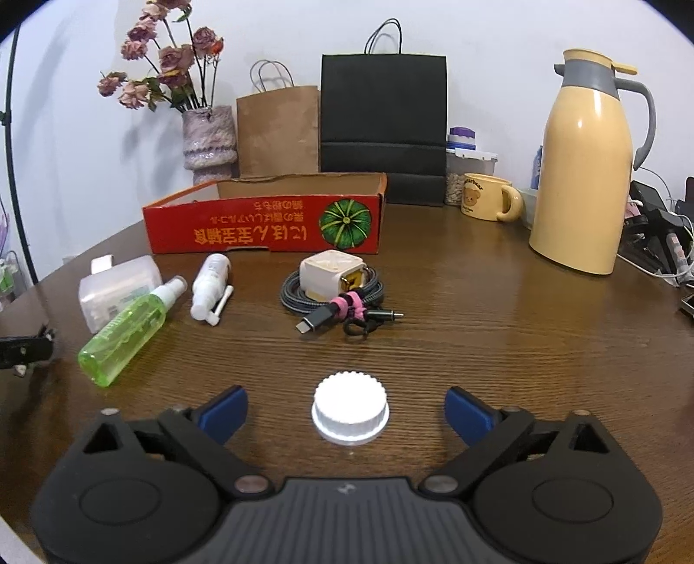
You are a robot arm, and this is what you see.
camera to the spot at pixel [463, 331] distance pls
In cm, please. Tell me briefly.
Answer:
Looks like 23.8 centimetres.
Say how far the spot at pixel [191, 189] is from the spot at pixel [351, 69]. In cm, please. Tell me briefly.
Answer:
Best guess: 38.6 centimetres.
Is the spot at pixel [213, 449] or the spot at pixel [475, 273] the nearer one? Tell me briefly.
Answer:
It looks like the spot at pixel [213, 449] is nearer.
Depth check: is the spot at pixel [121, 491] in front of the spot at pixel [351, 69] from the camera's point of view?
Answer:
Yes.
